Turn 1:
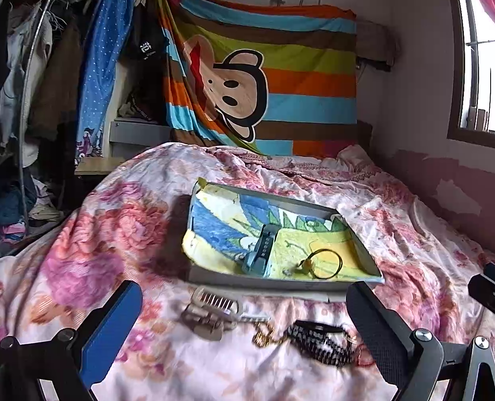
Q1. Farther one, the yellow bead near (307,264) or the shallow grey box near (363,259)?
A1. The shallow grey box

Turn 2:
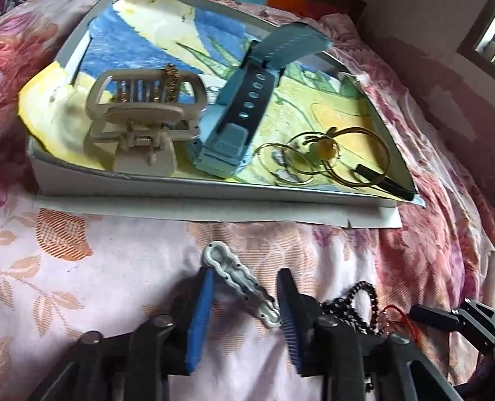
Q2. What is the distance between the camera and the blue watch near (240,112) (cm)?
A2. 11.9 cm

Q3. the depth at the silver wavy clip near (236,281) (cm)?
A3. 12.0 cm

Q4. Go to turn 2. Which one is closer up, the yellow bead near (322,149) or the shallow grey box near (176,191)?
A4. The shallow grey box

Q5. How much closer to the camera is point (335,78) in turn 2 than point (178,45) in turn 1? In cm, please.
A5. 96.8 cm

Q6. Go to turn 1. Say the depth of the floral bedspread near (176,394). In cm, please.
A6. 16.5 cm

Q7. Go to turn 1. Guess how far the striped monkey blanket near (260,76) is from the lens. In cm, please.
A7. 157.5 cm

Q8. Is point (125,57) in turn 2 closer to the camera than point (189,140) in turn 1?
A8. Yes

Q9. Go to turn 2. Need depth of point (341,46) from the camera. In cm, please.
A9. 106.9 cm

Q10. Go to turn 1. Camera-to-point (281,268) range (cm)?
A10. 39.5 cm

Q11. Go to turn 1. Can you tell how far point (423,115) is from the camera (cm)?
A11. 129.8 cm

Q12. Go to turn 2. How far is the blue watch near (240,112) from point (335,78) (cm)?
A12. 28.3 cm

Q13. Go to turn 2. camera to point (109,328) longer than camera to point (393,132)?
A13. No

